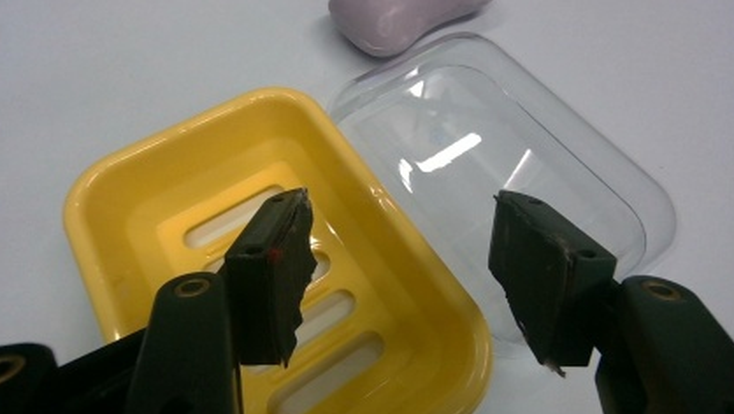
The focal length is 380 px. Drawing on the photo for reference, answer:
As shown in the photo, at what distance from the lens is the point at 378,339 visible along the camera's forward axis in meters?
0.13

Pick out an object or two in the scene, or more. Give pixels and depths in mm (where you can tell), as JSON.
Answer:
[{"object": "yellow slotted soap dish", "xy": [172, 214], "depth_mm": 147}, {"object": "clear plastic lid", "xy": [487, 139]}]

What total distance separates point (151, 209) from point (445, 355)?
11.7 cm

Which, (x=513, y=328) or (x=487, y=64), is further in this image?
(x=487, y=64)

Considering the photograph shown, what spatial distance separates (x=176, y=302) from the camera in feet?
0.21

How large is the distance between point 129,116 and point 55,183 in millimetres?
43

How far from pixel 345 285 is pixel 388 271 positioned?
1.8 cm

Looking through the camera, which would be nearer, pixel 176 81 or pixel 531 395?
pixel 531 395

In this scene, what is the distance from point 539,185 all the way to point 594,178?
2.6 cm

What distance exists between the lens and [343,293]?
0.458 feet

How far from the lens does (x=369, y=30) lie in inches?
7.18

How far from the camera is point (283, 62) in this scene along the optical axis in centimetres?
20.0

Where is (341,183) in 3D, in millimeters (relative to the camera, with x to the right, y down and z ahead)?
(-9, -9, 141)

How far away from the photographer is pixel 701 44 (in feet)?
0.70

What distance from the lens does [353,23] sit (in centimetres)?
18.5

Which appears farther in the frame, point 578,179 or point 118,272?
point 578,179

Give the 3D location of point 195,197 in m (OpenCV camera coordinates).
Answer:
(-0.067, -0.004, 0.150)

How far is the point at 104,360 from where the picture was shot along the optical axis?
62 millimetres
